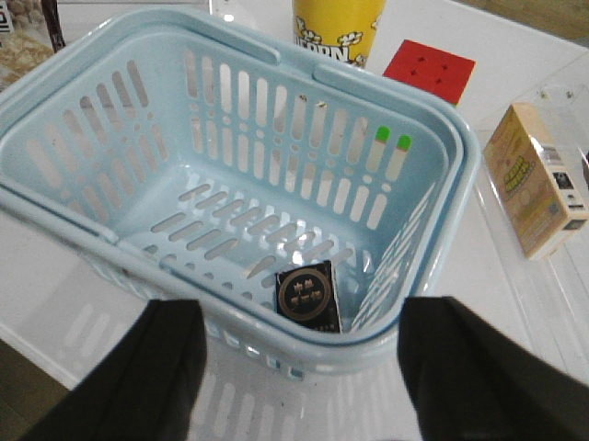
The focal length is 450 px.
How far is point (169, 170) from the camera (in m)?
0.51
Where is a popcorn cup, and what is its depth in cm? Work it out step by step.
Location: (336, 29)
Endpoints: (294, 33), (375, 33)
Size in the image = 375 - 294 = 81 px
Physical size ≈ 9.1 cm
Distance from the camera = focal length × physical size / size in the image = 450 × 9.1 / 81 = 50.6 cm
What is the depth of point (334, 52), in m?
0.52
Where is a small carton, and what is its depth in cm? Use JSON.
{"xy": [545, 206], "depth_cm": 44.3}
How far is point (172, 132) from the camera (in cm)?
47.7
